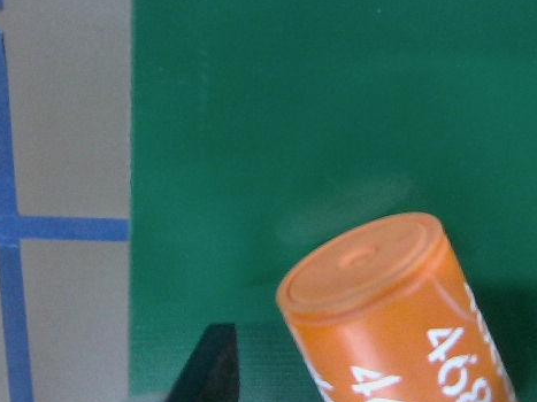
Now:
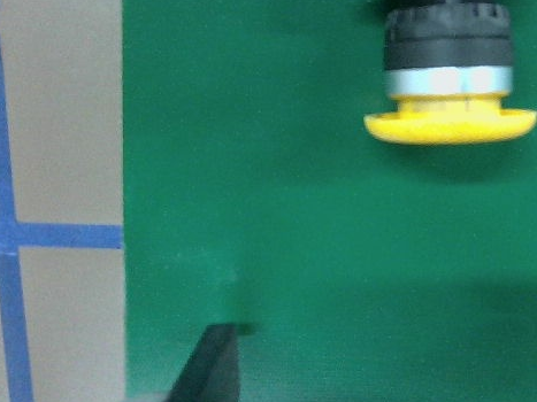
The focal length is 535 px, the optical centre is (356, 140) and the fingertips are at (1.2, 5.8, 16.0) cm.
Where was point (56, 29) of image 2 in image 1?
[60, 30]
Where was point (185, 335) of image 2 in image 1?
[186, 328]
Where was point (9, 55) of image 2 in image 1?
[13, 55]
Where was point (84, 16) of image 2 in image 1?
[89, 18]
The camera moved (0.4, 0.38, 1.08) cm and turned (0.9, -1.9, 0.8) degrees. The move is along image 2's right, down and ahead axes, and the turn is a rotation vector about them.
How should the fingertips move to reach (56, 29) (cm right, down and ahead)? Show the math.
In image 1: (60, 30)
Lens distortion: small
With the camera's turn undone = (60, 30) rotated by (-0.9, 1.9, -0.8) degrees = (82, 45)
Shift in x = 82 - 56 = 26 px
Pixels from centre = 82 - 356 = -274 px
Depth = (focal length · move right - pixels from centre · move ahead) / shift = (535 · 0.4 - (-274) · 1.08) / 26 = (214 - (-295.92)) / 26 = 509.92 / 26 = 19.6 cm
Right of the camera = (x - centre x) · depth / focal length = (56 - 356) · 19.6 / 535 = -11.0 cm
Down from the camera = (y - centre y) · depth / focal length = (29 - 140) · 19.6 / 535 = -4.1 cm
Offset = (right, down, depth) - fingertips = (-11.0, -4.1, 19.6) - (1.2, 5.8, 16.0) = (-12.2, -9.9, 3.6) cm
If I closed now, would that point be between the fingertips? no
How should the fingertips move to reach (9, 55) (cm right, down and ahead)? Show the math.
In image 1: (13, 55)
Lens distortion: small
With the camera's turn undone = (13, 55) rotated by (-0.9, 1.9, -0.8) degrees = (37, 70)
Shift in x = 37 - 9 = 28 px
Pixels from centre = 37 - 356 = -319 px
Depth = (focal length · move right - pixels from centre · move ahead) / shift = (535 · 0.4 - (-319) · 1.08) / 28 = (214 - (-344.52)) / 28 = 558.52 / 28 = 19.9 cm
Right of the camera = (x - centre x) · depth / focal length = (9 - 356) · 19.9 / 535 = -12.9 cm
Down from the camera = (y - centre y) · depth / focal length = (55 - 140) · 19.9 / 535 = -3.2 cm
Offset = (right, down, depth) - fingertips = (-12.9, -3.2, 19.9) - (1.2, 5.8, 16.0) = (-14.1, -9.0, 3.9) cm
If I closed now, would that point be between the fingertips? no
